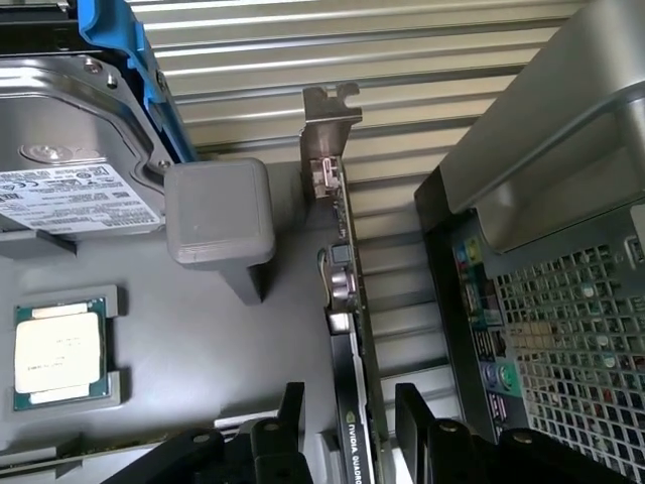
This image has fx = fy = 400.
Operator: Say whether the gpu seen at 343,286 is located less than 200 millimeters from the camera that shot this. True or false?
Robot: True.
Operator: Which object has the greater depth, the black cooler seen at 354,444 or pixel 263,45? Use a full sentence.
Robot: Looking at the black cooler seen at 354,444 and pixel 263,45, the one further back is pixel 263,45.
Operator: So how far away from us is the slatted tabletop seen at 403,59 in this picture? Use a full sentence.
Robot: The photo places the slatted tabletop seen at 403,59 at a depth of 298 millimeters.
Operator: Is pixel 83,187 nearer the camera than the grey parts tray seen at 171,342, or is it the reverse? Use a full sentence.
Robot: Depth-wise, of pixel 83,187 and the grey parts tray seen at 171,342, the nearer is pixel 83,187.
